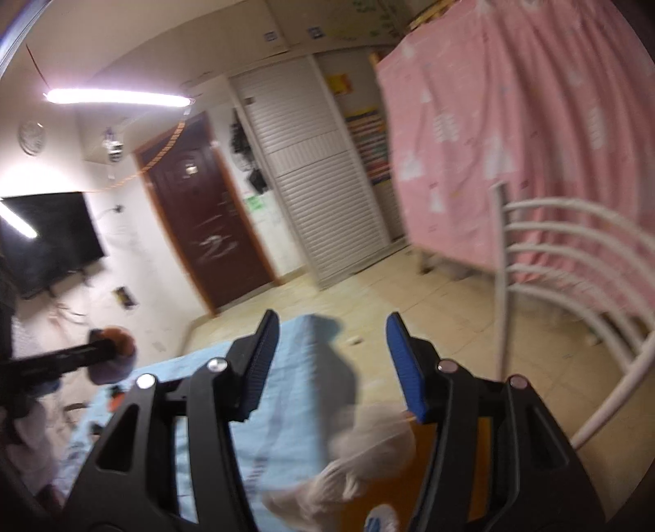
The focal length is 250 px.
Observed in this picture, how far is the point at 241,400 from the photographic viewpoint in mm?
64

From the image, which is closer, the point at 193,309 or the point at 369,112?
the point at 369,112

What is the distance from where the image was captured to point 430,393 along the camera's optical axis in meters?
0.07

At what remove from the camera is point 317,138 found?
1889 millimetres

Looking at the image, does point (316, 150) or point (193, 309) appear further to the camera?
point (193, 309)

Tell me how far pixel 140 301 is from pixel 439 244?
2335 mm

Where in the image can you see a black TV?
(44, 242)

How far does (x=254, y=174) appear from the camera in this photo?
184.3 centimetres

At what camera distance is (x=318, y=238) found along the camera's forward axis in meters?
2.08

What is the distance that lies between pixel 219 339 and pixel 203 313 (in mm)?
630

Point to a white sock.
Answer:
(369,451)

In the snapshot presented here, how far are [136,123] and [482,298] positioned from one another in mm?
3068

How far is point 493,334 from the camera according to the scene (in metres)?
1.01

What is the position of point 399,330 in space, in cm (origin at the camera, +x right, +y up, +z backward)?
(2.8, -3.0, -10.0)

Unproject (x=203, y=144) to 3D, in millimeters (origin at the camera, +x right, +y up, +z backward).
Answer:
(-1318, 1171, -2160)

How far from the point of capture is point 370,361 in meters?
1.22

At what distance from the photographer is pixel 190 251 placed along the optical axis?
7.739 feet

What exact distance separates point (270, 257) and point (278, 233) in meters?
0.28

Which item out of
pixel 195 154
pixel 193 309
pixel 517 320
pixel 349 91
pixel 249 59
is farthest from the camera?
pixel 193 309
